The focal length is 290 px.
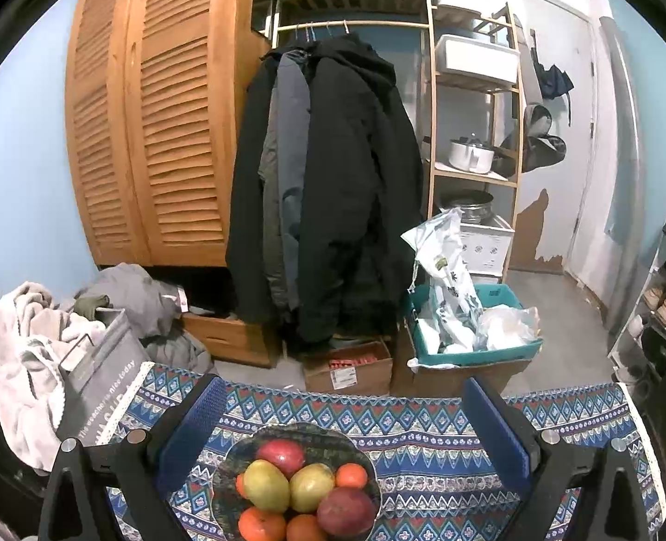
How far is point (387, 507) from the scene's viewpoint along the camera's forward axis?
11.44 inches

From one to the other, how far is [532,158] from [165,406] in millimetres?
1213

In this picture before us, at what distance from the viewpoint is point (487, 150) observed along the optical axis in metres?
0.726

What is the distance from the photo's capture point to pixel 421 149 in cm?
95.9

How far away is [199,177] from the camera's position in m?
0.673

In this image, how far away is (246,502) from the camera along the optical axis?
0.306 meters

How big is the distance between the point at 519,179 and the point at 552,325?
92.3 centimetres

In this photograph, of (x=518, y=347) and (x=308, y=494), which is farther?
(x=518, y=347)

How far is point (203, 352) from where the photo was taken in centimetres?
93.5

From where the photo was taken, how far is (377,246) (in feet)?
2.298

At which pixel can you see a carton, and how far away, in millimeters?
(347, 375), 811 millimeters

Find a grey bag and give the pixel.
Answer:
(101, 388)

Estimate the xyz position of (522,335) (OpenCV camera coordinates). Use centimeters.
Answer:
(49.8, 16.3, 61.2)

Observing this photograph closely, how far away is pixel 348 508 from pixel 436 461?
0.182 meters

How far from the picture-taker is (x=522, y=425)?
63mm

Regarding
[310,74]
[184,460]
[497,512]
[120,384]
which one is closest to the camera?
[184,460]

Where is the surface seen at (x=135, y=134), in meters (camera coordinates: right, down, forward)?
(-0.580, -0.413, 0.616)

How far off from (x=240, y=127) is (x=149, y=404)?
0.656 m

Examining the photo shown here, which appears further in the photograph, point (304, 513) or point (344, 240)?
point (344, 240)
